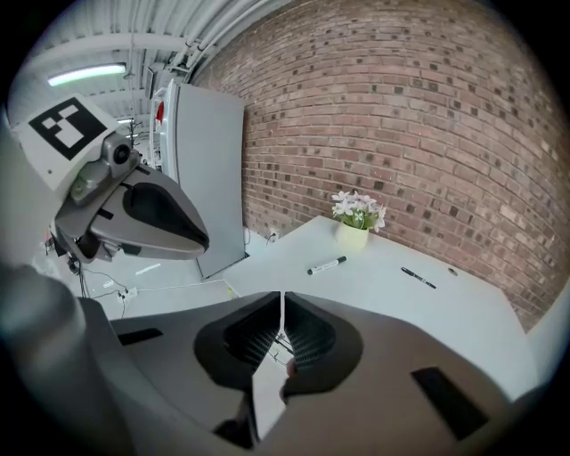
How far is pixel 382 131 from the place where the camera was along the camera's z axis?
46.2cm

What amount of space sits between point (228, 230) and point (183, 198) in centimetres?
113.5

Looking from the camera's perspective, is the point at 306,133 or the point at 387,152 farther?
the point at 306,133

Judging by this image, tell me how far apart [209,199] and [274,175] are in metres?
0.526

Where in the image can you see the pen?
(419, 278)

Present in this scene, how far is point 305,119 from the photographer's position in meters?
0.674

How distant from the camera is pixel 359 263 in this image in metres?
0.411

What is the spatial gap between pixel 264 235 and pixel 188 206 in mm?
1125

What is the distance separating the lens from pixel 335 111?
1.829 ft

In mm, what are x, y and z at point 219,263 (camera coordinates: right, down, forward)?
(-633, 359, 1223)

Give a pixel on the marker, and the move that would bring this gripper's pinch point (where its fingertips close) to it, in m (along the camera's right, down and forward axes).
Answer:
(327, 265), offset (0.136, 0.064, 0.276)

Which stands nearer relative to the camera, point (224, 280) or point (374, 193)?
point (224, 280)

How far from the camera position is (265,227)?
1197mm

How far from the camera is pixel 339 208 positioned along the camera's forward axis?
456 mm

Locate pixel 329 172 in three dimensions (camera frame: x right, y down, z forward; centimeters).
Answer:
(25.0, -30.3, 70.0)

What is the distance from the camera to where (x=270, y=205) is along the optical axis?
107.7 centimetres

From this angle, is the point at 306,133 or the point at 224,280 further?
the point at 306,133

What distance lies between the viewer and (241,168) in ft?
3.864

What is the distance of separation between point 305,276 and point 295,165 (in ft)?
2.326
